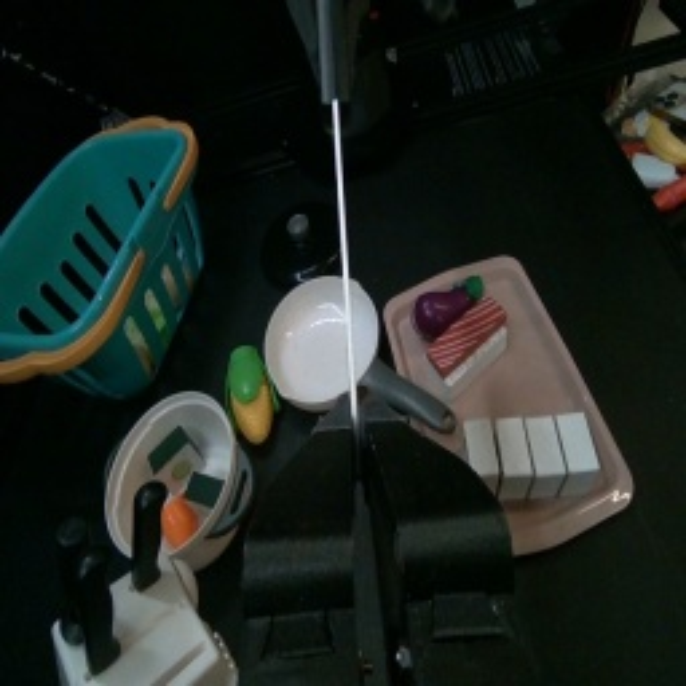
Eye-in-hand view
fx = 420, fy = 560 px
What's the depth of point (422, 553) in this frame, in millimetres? 72
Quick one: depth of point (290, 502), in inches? 3.2
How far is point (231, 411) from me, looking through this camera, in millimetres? 430
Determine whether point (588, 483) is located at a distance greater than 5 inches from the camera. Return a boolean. true
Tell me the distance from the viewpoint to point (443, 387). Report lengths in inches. 15.6
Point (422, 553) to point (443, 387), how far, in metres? 0.337
